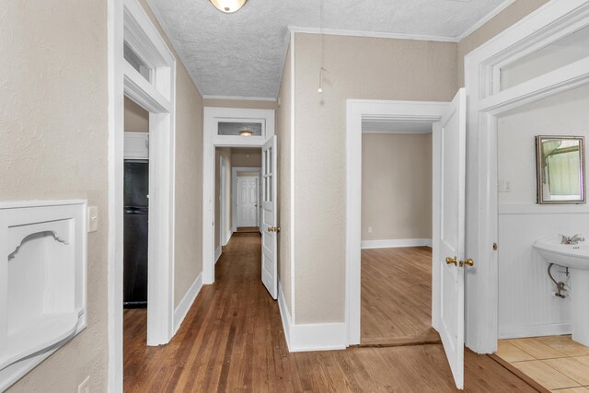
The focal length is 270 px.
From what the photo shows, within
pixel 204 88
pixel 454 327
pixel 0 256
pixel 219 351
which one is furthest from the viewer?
pixel 204 88

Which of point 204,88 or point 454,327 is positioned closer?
point 454,327

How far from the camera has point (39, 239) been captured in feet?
3.52

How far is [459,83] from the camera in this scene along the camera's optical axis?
2348 millimetres

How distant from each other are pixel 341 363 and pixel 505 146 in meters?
2.32

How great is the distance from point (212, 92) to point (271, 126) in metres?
0.92

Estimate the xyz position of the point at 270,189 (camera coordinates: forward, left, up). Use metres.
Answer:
(3.53, 0.32, 0.10)

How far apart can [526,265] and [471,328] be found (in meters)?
0.80

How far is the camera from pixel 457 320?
173cm

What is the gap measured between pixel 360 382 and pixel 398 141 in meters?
5.54

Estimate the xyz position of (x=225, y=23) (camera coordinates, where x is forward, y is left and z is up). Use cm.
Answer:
(217, 55, 139)

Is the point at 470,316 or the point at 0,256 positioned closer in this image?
the point at 0,256

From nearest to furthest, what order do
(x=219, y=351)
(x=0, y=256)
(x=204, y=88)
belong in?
1. (x=0, y=256)
2. (x=219, y=351)
3. (x=204, y=88)

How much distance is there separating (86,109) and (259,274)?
347 centimetres

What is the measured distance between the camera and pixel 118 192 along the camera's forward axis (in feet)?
4.95

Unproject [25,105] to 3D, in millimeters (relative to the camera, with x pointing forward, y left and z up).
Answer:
(953, 949, 321)

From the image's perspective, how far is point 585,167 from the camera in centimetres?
248

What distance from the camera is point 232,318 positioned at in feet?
9.10

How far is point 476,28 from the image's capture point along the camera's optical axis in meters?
2.18

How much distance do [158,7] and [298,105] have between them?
124 centimetres

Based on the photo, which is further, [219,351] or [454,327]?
[219,351]

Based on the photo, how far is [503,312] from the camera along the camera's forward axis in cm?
239

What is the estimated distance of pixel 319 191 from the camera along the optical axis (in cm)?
224
